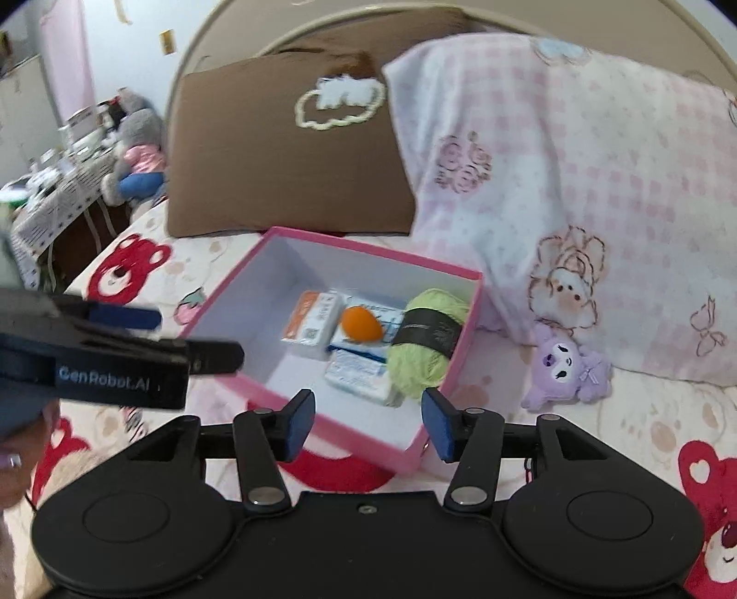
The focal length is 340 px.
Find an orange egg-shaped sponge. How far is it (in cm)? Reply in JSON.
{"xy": [361, 325], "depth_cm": 40.0}
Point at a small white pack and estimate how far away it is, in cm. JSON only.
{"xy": [357, 371], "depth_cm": 39.7}
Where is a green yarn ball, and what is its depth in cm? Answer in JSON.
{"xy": [426, 345], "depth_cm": 33.0}
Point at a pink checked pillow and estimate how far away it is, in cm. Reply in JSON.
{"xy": [576, 184], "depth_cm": 30.9}
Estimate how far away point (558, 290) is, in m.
0.349
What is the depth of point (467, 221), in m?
0.383
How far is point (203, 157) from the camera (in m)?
0.568
